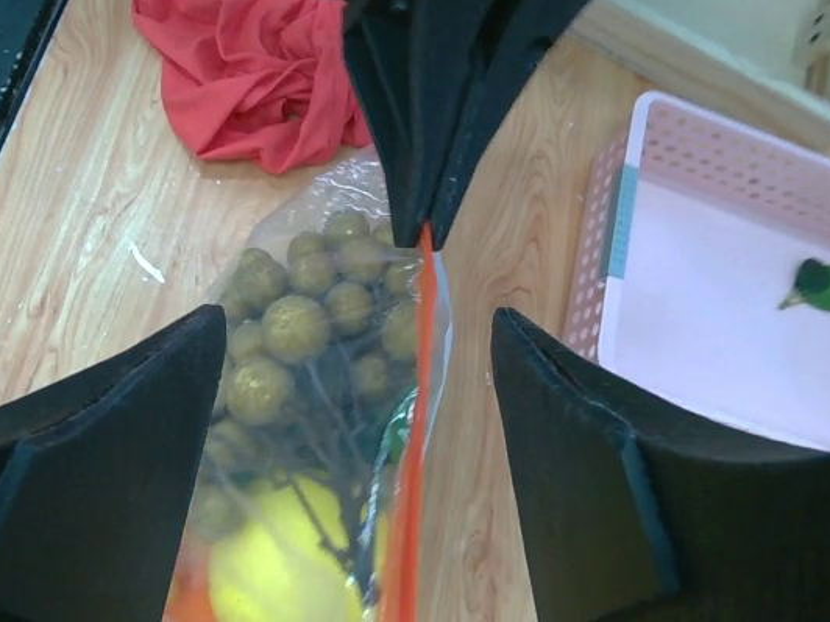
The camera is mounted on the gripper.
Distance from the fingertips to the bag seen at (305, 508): 5 inches.
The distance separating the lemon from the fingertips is 6 inches.
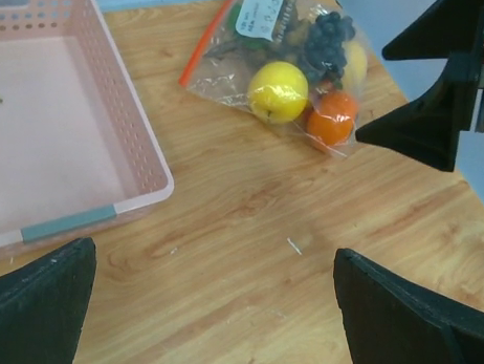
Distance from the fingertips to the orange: 17 inches.
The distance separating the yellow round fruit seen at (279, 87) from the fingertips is 17 inches.
